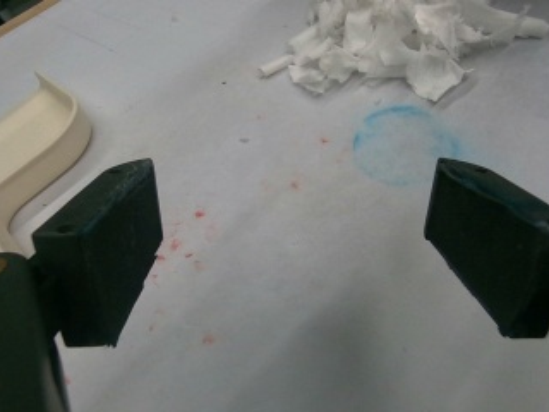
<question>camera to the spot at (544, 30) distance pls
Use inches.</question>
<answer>~7.4 in</answer>
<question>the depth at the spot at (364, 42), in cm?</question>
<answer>~21.0 cm</answer>
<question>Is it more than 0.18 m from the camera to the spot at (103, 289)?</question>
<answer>no</answer>
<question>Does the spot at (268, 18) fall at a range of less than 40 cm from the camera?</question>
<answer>yes</answer>
